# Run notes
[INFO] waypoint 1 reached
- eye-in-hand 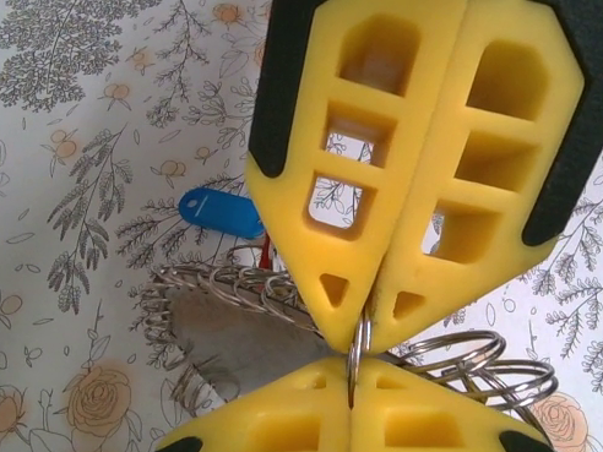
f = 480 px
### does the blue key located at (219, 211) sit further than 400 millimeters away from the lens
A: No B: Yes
A

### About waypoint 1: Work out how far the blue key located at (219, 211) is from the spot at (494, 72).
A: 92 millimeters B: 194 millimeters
B

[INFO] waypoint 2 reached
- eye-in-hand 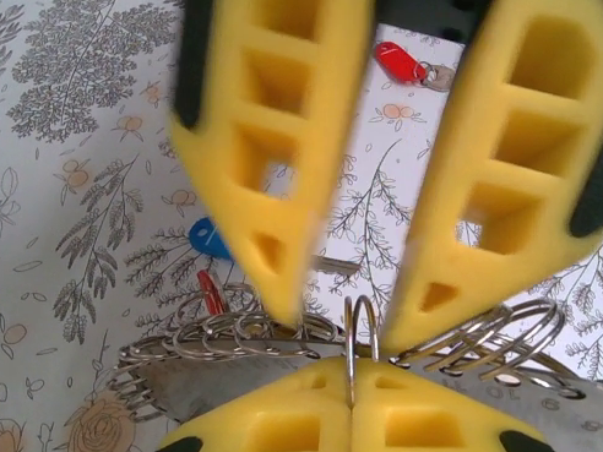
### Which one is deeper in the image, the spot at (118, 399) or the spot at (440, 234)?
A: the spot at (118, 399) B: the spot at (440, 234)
A

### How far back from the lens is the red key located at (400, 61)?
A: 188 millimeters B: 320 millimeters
B

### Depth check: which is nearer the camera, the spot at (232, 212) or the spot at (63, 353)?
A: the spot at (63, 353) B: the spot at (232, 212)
B

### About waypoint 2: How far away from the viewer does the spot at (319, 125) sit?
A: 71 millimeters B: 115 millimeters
A

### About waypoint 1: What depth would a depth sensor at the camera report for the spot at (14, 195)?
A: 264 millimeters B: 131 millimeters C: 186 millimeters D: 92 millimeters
A

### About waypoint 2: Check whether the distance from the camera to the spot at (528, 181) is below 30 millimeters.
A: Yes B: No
B

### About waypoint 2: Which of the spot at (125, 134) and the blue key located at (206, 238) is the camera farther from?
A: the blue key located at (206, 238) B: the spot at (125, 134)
B

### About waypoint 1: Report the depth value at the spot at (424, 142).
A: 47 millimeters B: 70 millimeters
B

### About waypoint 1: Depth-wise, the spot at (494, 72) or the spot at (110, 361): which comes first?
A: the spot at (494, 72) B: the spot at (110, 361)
A

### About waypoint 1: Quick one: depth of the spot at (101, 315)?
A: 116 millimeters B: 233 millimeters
B

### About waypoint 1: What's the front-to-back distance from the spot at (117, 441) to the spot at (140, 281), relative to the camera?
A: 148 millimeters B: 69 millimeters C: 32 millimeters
C

